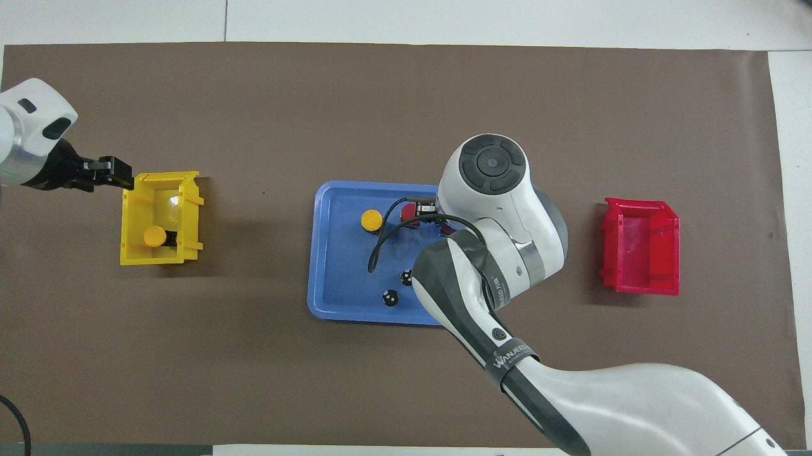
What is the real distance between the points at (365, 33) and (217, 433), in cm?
83.5
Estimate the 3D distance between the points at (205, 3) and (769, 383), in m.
1.339
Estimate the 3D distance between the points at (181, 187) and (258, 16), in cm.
39.7
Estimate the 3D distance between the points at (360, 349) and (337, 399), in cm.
10.0
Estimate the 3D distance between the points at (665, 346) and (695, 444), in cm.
59.3
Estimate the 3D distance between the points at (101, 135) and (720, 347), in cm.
128.6
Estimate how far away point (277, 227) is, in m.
0.855
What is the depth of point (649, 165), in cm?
87.7
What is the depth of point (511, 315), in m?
0.842
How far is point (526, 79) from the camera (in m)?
0.888
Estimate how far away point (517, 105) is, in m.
0.885
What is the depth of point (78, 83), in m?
0.893
